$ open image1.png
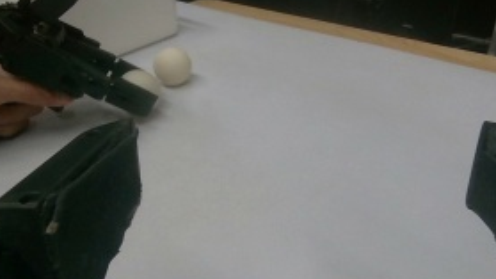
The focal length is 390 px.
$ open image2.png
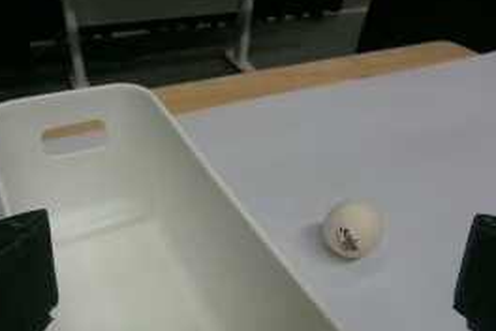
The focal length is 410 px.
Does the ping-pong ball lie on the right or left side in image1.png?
Left
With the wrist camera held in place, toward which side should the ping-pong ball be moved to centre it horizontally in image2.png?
Left
